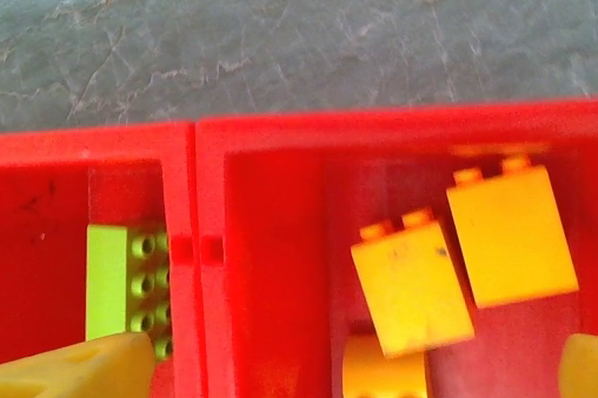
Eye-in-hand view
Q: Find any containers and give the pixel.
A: (447, 128)
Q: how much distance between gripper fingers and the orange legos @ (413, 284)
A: roughly 6.2 cm
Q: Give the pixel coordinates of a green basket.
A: I don't see a green basket.
